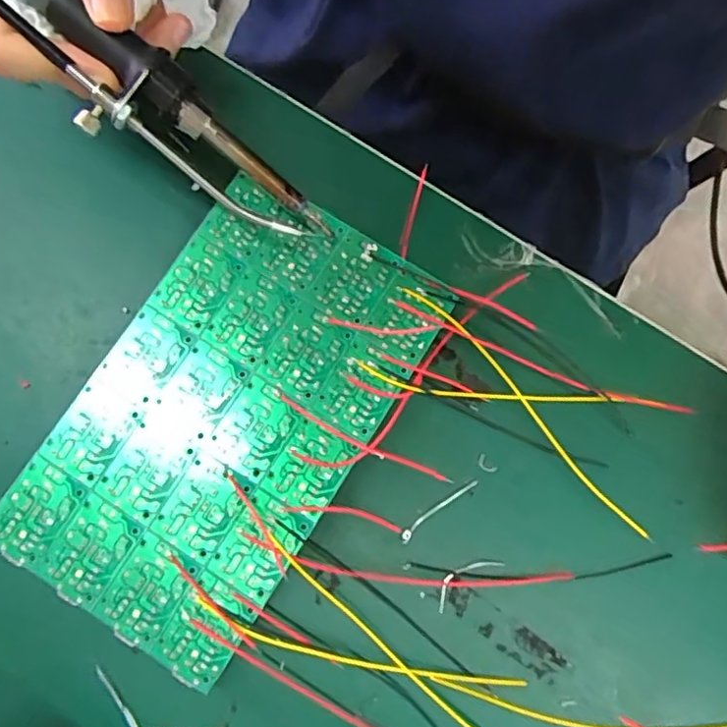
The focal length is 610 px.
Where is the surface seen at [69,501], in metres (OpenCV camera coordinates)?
(-0.109, 0.051, 0.221)

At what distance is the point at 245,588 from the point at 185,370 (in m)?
0.084

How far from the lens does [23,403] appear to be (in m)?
0.239

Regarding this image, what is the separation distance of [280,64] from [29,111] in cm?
20.6

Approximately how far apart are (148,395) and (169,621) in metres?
0.083

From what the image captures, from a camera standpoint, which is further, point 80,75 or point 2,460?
point 2,460

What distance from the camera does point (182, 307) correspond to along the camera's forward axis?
23.8 cm

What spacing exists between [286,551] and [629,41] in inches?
10.02

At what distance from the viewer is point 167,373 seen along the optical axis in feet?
0.765

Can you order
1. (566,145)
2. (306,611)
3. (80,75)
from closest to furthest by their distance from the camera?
(80,75) → (306,611) → (566,145)

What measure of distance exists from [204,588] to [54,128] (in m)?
0.206

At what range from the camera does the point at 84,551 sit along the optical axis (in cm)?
21.8

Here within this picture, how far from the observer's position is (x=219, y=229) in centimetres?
24.5

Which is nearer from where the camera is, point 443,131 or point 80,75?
point 80,75

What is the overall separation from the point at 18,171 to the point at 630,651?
0.316m

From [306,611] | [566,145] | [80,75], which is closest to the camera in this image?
[80,75]

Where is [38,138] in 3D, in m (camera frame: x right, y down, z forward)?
(-0.142, -0.098, 0.264)

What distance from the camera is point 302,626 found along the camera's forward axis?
227 millimetres

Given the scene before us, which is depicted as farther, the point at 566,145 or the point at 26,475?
the point at 566,145

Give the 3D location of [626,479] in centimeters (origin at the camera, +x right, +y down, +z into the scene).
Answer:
(10.3, 4.6, 24.6)

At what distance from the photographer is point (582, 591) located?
0.773 feet

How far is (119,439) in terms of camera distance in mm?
227

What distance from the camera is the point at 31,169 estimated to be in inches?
10.30
